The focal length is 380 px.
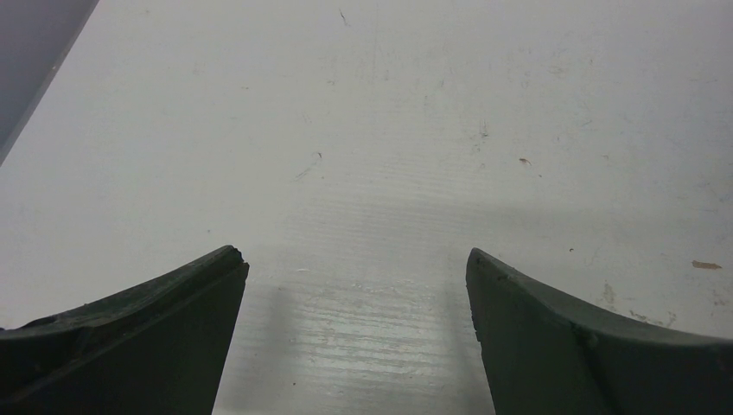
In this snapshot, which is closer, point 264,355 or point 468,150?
point 264,355

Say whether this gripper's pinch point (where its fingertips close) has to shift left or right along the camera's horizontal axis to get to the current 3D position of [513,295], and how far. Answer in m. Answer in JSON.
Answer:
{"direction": "right", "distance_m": 0.046}

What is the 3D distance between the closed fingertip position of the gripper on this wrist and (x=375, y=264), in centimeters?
3.5

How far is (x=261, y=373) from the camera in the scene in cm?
16.3

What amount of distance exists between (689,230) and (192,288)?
222mm

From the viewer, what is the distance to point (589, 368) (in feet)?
0.23

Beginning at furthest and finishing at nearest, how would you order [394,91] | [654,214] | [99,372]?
[394,91]
[654,214]
[99,372]

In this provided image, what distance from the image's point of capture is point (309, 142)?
0.21 metres

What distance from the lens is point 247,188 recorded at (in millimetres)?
203

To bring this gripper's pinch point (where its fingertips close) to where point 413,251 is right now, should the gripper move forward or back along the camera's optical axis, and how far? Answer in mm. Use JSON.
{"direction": "forward", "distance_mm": 34}

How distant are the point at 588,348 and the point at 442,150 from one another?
0.15 metres

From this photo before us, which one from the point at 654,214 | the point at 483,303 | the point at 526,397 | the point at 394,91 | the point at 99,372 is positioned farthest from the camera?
the point at 394,91

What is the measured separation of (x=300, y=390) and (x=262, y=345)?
0.03m

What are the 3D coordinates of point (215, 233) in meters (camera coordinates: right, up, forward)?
(-0.077, -0.011, 0.193)

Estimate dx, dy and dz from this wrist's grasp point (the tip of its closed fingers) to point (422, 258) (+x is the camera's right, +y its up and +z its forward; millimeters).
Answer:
(33, -6, 33)

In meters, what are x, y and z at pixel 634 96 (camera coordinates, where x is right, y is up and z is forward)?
(0.159, 0.068, 0.218)

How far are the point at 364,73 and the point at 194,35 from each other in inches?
4.88

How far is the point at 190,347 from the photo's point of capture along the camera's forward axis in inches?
4.03

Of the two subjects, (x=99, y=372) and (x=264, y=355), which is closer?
(x=99, y=372)

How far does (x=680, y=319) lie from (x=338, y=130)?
0.19 metres

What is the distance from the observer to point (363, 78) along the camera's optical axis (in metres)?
0.23

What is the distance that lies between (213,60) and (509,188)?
0.20 meters

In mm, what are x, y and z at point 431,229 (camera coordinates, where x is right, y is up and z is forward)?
(34, -9, 188)

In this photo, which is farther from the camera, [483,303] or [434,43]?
[434,43]

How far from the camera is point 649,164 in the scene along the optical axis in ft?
0.65

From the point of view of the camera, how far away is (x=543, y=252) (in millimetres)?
180

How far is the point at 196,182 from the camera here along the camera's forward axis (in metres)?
0.21
